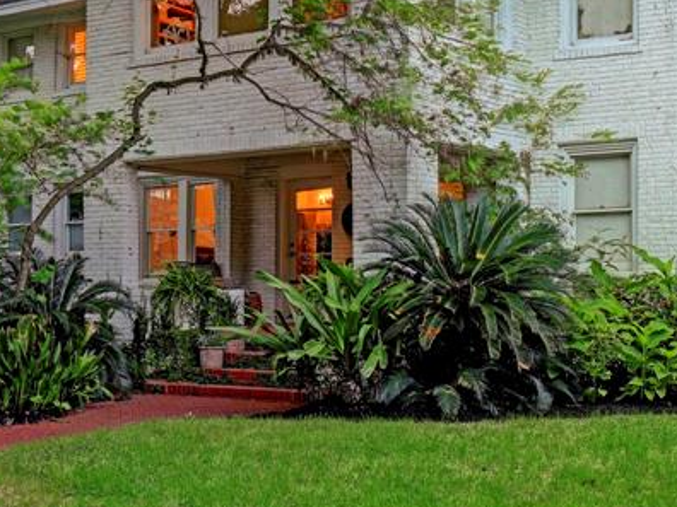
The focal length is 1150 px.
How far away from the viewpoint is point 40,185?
41.9ft

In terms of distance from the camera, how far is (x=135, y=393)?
42.1 ft

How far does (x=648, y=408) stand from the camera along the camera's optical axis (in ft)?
33.0

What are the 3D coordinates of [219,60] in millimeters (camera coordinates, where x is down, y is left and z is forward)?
(-2384, 1469, 14023)

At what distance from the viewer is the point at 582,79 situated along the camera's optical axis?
48.0ft

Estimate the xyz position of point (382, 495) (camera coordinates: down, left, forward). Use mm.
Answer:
(1369, -237, 6658)

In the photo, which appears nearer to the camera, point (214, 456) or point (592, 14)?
point (214, 456)

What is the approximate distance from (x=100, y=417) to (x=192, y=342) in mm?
3394

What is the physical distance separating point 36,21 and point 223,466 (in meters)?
12.8

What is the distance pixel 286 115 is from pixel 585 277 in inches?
165

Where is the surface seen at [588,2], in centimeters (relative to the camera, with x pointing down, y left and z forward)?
(-321, -317, 1478)

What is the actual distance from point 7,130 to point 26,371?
8.68 ft

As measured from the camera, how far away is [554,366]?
1002 cm

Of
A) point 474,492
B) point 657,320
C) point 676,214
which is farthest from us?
point 676,214

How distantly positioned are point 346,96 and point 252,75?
1962 mm

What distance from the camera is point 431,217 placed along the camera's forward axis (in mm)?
10383

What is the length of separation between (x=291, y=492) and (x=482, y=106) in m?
7.71

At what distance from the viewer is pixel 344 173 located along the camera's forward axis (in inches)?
627

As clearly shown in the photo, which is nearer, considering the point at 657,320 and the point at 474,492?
the point at 474,492

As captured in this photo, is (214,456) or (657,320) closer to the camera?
(214,456)

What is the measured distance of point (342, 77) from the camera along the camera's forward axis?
12.4 metres

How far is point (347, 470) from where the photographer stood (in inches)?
290

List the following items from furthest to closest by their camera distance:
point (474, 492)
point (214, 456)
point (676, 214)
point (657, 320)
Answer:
point (676, 214), point (657, 320), point (214, 456), point (474, 492)
